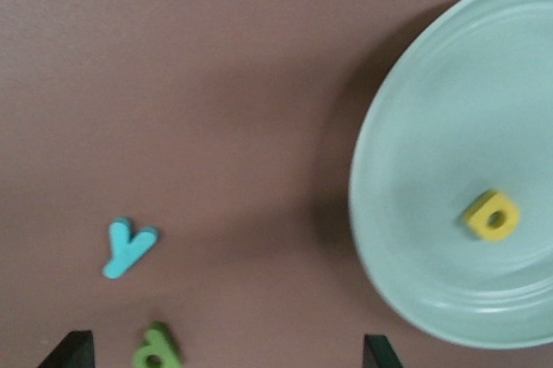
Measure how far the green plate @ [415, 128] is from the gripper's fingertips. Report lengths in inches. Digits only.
5.5
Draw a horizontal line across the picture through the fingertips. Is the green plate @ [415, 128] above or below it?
above
